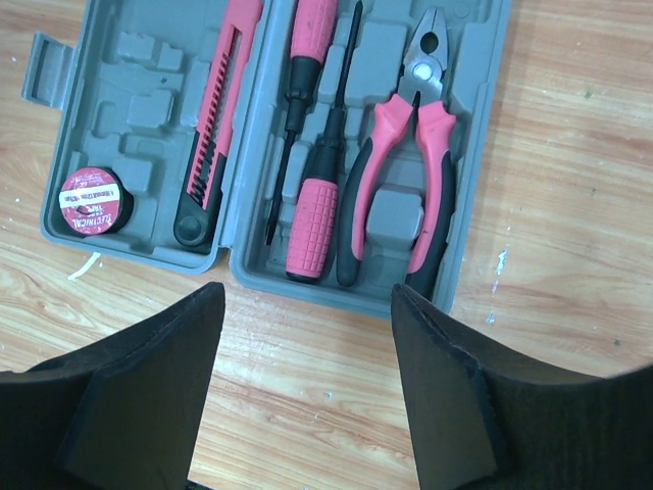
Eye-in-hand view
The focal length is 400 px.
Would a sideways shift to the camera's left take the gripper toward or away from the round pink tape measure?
toward
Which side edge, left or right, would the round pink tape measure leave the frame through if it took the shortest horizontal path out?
left
